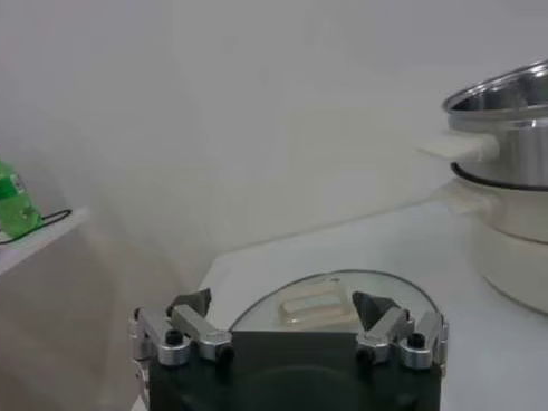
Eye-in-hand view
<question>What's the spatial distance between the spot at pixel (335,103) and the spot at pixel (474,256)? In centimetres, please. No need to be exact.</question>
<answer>36 cm</answer>
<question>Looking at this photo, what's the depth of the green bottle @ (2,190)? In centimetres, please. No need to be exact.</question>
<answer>61 cm</answer>
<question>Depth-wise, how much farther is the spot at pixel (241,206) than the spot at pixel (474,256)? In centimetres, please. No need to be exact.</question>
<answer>32 cm</answer>
